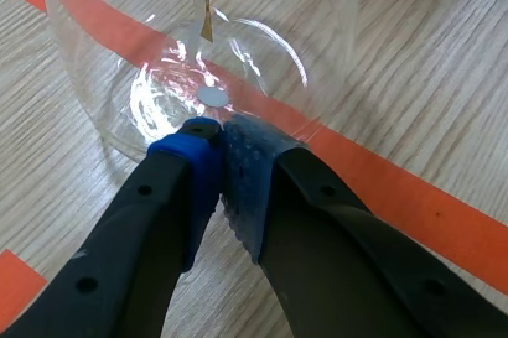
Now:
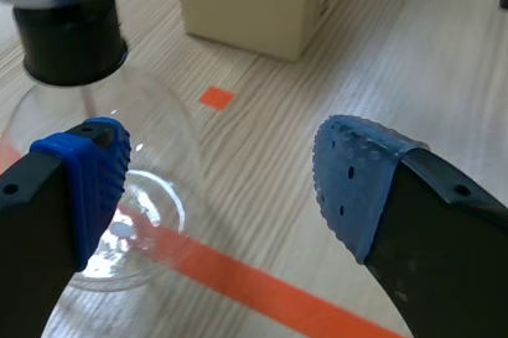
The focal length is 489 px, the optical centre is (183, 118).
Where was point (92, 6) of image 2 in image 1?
out of view
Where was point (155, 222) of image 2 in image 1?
[263, 91]
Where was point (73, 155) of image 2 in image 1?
on the gripper
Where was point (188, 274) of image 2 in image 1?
hidden
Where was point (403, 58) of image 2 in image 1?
out of view
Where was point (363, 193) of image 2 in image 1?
on the gripper
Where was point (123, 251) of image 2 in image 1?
hidden
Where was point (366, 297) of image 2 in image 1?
out of view
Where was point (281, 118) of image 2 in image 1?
out of view
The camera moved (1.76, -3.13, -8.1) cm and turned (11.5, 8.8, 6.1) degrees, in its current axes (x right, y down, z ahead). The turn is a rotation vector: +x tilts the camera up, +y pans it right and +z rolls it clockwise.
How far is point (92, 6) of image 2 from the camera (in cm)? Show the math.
Same point in image 1: out of view, so can't triangulate
Depth ≈ 16.3 cm
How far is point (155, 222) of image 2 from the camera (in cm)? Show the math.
Same point in image 1: (263, 91)
Lens distortion: small
Without the rotation = (263, 91) rotated by (-11.5, -8.8, -6.1) degrees = (189, 185)
Disparity in y = 185 − 222 = -37 px
Pixels from centre = 185 − 118 = 67 px
Depth = (focal length × move down − pixels from centre × move ahead) / disparity = (489 × (-3.13) − 67 × (-8.1)) / (-37) = (-1530.57 − (-542.7)) / (-37) = -987.87 / (-37) = 26.7 cm
